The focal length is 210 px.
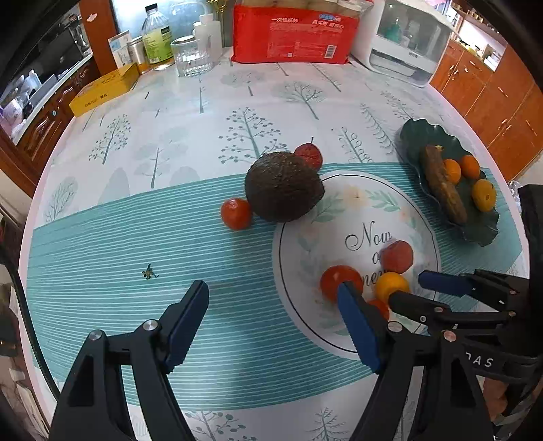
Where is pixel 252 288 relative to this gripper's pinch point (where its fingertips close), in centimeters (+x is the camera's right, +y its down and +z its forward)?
(-1.5, 1.5, 4.3)

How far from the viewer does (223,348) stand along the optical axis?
0.152 metres

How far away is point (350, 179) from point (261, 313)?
0.572 feet

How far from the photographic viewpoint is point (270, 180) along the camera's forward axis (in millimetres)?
151

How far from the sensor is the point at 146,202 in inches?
7.93

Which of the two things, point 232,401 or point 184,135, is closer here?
point 232,401

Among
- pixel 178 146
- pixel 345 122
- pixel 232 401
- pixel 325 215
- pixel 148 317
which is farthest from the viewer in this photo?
pixel 345 122

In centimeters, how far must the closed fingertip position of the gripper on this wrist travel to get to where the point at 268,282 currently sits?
4.7

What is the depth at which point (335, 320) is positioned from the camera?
165 mm

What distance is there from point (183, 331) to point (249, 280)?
10.3cm

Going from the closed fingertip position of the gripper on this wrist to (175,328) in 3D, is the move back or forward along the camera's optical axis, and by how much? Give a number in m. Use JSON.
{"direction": "back", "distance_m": 0.059}

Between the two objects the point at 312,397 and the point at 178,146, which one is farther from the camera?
the point at 178,146

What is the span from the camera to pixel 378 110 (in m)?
0.298

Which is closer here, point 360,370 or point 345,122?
point 360,370

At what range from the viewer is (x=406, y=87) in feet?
1.234

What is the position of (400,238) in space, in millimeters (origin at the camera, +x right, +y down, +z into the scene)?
(144, 10, 199)

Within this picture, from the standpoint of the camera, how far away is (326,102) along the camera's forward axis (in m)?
0.290

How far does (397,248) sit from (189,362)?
0.212 meters

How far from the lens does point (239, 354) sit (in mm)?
151

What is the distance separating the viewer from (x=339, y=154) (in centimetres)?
24.1

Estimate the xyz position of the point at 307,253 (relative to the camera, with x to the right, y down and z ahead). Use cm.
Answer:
(3.4, 2.2, 18.8)

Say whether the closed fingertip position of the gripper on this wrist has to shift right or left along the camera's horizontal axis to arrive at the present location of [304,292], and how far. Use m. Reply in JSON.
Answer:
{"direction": "right", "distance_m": 0.030}

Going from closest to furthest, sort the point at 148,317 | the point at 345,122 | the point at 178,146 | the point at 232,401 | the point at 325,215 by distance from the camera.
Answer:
the point at 232,401 → the point at 148,317 → the point at 325,215 → the point at 178,146 → the point at 345,122

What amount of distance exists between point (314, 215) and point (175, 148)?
0.628 ft

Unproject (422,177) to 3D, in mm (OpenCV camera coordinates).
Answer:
(197, -68, 211)
